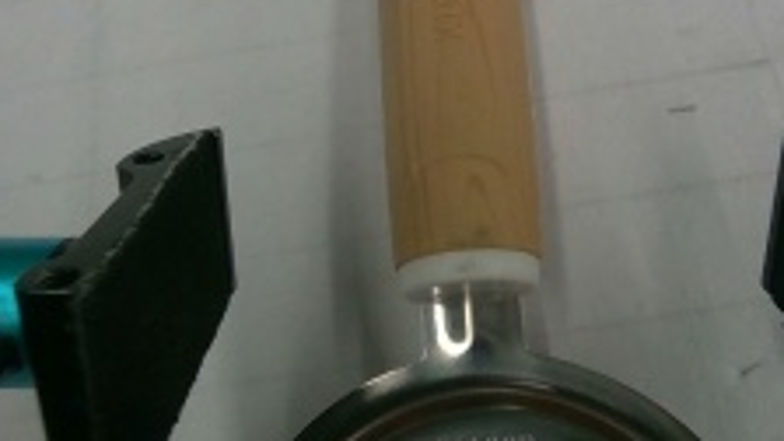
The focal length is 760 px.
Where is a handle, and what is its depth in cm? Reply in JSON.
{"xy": [460, 106], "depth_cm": 10.9}
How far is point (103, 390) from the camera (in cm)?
6.4
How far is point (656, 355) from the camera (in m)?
0.113
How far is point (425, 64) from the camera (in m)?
0.113
